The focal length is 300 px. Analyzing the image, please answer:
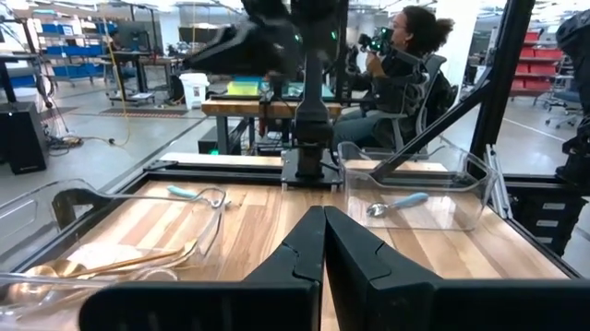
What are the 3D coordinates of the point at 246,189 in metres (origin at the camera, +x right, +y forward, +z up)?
(-0.104, 0.647, -0.052)

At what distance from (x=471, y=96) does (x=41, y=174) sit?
3376 millimetres

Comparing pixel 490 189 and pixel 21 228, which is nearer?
pixel 21 228

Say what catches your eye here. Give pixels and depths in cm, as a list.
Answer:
- table (268,109): 164.3 cm

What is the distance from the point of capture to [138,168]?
2872mm

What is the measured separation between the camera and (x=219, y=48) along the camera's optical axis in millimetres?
329

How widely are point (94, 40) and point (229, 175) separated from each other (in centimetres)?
533.5

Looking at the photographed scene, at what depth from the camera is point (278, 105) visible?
1626 mm

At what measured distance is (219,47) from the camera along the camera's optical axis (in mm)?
330

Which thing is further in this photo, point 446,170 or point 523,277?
point 446,170

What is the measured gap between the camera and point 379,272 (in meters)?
0.060

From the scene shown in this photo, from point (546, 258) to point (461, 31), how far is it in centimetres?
463.5

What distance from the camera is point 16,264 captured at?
14.68 inches

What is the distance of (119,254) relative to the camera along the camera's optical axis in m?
0.432

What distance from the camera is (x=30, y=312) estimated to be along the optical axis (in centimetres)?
32.8

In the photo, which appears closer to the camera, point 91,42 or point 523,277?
point 523,277

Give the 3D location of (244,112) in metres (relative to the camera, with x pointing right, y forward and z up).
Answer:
(-0.279, 1.650, 0.294)

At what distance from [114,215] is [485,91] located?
2.395ft
